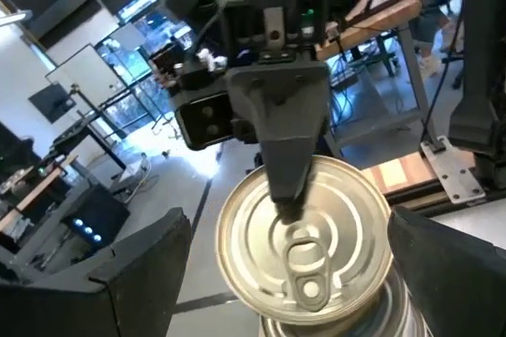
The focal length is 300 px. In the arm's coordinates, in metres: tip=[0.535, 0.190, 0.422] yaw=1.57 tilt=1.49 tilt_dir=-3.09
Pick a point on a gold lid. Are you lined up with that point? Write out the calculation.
Gold lid: at (259, 245)
Going straight down, the gripper lands at: (338, 295)
Gap right in the image ≈ -0.025 m
Gap up in the image ≈ 0.024 m
Image right, in the arm's axes = (cos(yaw), sin(yaw)) = (cos(1.57), sin(1.57)) = (0.001, 1.000)
Image up, in the arm's axes = (-sin(yaw), cos(yaw)) = (-1.000, 0.001)
Move = gap right × image right + gap up × image up = -0.025 × (0.001, 1.000) + 0.024 × (-1.000, 0.001) = (-0.024, -0.025) m
New position = tip + move = (0.535, 0.190) + (-0.024, -0.025) = (0.511, 0.165) m
Distance to move = √((-0.024)² + (-0.025)²) = 0.035 m
Lined up (within 0.02 m)? 0.035 ≥ 0.02, so no
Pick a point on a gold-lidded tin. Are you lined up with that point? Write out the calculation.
Gold-lidded tin: at (301, 248)
Going straight down, the gripper lands at: (338, 295)
Gap right in the image ≈ -0.008 m
Gap up in the image ≈ 0.020 m
Image right, in the arm's axes = (cos(yaw), sin(yaw)) = (cos(1.57), sin(1.57)) = (0.001, 1.000)
Image up, in the arm's axes = (-sin(yaw), cos(yaw)) = (-1.000, 0.001)
Move = gap right × image right + gap up × image up = -0.008 × (0.001, 1.000) + 0.020 × (-1.000, 0.001) = (-0.020, -0.008) m
New position = tip + move = (0.535, 0.190) + (-0.020, -0.008) = (0.515, 0.182) m
Distance to move = √((-0.020)² + (-0.008)²) = 0.022 m
Lined up (within 0.02 m)? 0.022 ≥ 0.02, so no
